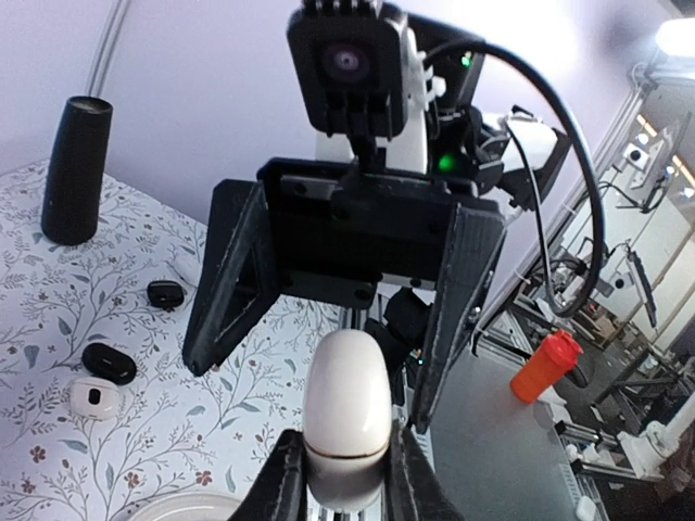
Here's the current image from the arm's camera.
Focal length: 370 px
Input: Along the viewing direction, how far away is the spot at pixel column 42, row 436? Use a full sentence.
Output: The camera sees the spot at pixel column 42, row 436 at a depth of 9.5 inches.
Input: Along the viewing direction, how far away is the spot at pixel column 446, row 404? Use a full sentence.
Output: The camera sees the spot at pixel column 446, row 404 at a depth of 23.4 inches.
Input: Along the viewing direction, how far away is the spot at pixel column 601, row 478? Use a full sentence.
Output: The camera sees the spot at pixel column 601, row 478 at a depth of 22.6 inches.
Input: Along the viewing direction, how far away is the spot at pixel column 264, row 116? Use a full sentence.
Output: The camera sees the spot at pixel column 264, row 116 at a depth of 26.1 inches.
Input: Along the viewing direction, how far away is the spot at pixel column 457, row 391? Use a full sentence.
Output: The camera sees the spot at pixel column 457, row 391 at a depth of 25.2 inches.
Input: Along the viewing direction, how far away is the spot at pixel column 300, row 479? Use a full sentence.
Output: The camera sees the spot at pixel column 300, row 479 at a depth of 2.9 inches.
